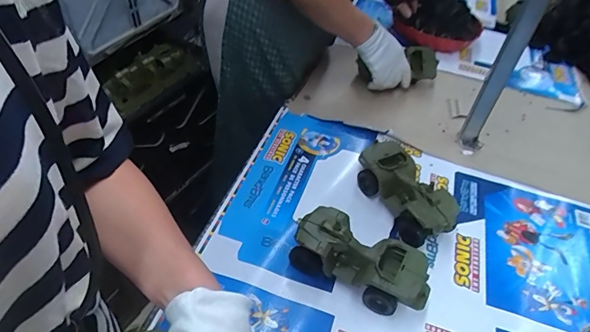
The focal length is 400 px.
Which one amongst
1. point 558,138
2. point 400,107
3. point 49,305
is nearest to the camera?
point 49,305

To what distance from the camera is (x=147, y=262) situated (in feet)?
1.058

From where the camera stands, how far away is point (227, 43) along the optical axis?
0.800 metres

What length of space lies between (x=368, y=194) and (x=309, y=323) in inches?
9.64

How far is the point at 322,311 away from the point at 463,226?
0.924 feet

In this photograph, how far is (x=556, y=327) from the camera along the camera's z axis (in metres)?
0.553

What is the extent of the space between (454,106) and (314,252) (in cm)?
53.8

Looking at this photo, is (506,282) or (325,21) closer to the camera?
(506,282)

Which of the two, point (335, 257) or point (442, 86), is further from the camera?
point (442, 86)

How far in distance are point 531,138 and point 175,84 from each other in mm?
912

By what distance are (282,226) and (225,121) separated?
1.246ft

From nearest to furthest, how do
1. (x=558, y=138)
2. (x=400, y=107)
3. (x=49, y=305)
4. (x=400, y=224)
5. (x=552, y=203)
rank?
(x=49, y=305), (x=400, y=224), (x=552, y=203), (x=400, y=107), (x=558, y=138)

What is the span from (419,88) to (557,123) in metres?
0.354

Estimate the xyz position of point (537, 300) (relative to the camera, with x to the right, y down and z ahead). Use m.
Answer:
(0.347, 0.192, 0.577)

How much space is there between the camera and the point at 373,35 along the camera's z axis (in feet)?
2.632

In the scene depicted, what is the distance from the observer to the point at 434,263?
60.5 centimetres

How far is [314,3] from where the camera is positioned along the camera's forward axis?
69.3cm

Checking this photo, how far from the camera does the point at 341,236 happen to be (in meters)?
0.530

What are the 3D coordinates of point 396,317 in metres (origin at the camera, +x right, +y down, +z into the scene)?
(0.135, 0.202, 0.537)

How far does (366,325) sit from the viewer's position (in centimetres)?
52.9

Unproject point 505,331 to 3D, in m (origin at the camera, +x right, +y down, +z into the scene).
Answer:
(0.282, 0.221, 0.541)

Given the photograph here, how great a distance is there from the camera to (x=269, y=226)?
62.2 cm

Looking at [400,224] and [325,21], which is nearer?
[400,224]
